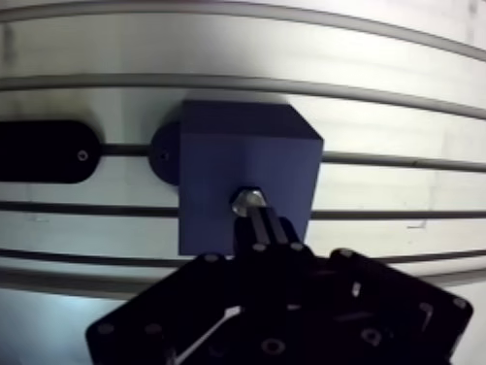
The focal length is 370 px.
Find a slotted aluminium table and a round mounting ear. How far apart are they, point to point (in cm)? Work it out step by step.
Slotted aluminium table: pixel (426, 126), depth ~ 25.1 cm
Round mounting ear: pixel (163, 158), depth ~ 25.2 cm
Offset across the image ~ 20.7 cm
Depth offset = 25.2 - 25.1 = 0.1 cm
Total distance = sqrt(offset across the image**2 + depth offset**2) = sqrt(20.7**2 + 0.1**2) = 20.7 cm
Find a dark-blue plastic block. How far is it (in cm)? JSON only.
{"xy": [212, 155], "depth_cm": 18.7}
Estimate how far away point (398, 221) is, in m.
0.292
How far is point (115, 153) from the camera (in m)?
0.264
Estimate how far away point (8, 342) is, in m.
0.342
